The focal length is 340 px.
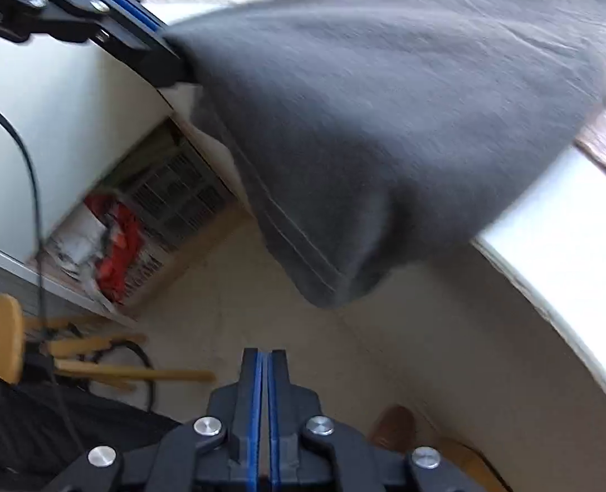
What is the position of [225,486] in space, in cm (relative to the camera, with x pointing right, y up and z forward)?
(-1.5, -5.1, 5.8)

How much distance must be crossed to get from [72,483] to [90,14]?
0.803 ft

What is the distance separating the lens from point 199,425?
0.071 metres

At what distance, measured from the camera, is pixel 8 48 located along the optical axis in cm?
41.7

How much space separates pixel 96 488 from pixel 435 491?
6.8 centimetres

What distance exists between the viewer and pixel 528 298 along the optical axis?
0.119 meters

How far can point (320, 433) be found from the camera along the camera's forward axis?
7.1 centimetres

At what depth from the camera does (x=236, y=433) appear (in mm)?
70

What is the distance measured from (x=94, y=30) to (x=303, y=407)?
0.233 meters

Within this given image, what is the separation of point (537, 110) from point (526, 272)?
3.76 inches

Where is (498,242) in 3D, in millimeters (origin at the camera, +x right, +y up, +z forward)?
(86, 3, 132)

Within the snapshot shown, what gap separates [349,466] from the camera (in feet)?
0.197

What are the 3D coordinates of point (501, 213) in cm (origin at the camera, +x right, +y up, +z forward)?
(9.5, 1.7, 14.3)

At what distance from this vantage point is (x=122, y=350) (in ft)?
3.449

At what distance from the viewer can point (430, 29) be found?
0.182 metres

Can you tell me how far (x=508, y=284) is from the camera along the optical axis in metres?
0.128
